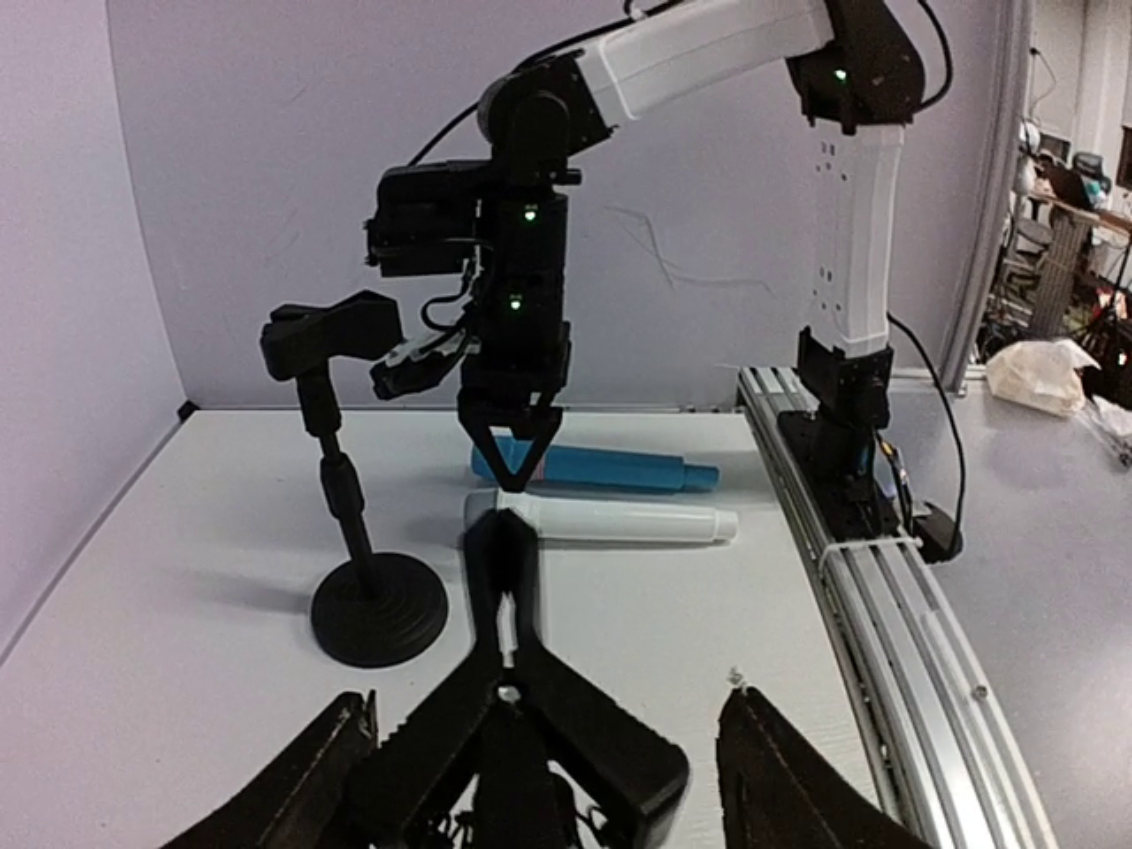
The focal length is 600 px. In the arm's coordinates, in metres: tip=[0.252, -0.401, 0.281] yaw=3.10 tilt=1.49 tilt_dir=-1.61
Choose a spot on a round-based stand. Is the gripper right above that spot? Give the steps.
Round-based stand: at (386, 628)
Spot straight below the gripper: (547, 725)
Error right in the picture ≈ -0.131 m
Error up in the picture ≈ 0.225 m
Picture right, in the arm's axes = (cos(yaw), sin(yaw)) = (cos(3.10), sin(3.10)) = (-0.999, 0.042)
Picture up, in the arm's axes = (-sin(yaw), cos(yaw)) = (-0.042, -0.999)
Move = error right × picture right + error up × picture up = -0.131 × (-0.999, 0.042) + 0.225 × (-0.042, -0.999) = (0.121, -0.230) m
Goal = tip + move = (0.252, -0.401) + (0.121, -0.230) = (0.373, -0.631) m
Distance to move = √(0.121² + (-0.230)²) = 0.260 m
Lined up (within 0.02 m)? 0.260 ≥ 0.02, so no
